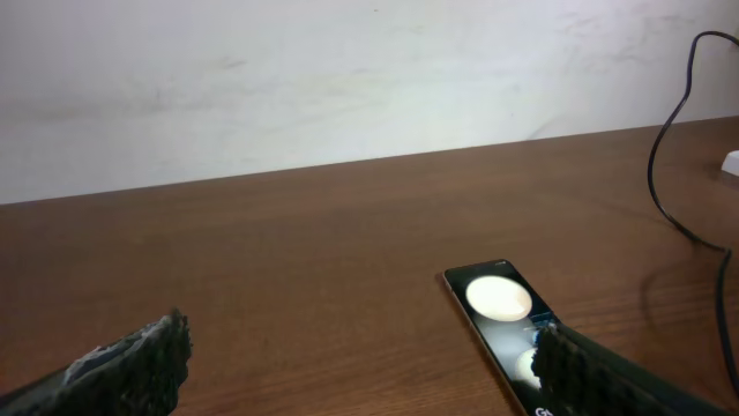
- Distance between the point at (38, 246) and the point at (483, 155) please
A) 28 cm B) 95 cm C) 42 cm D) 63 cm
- D
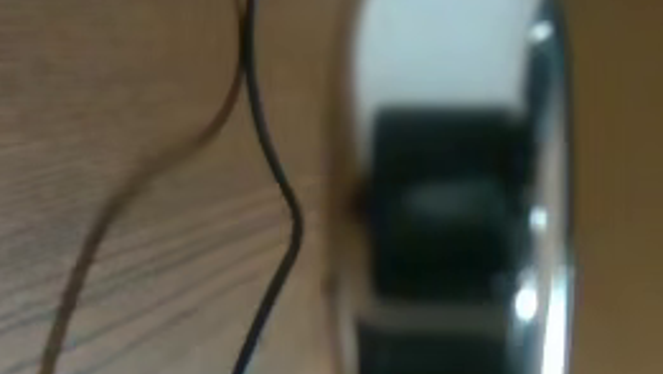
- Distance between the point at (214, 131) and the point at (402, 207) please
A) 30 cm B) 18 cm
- A
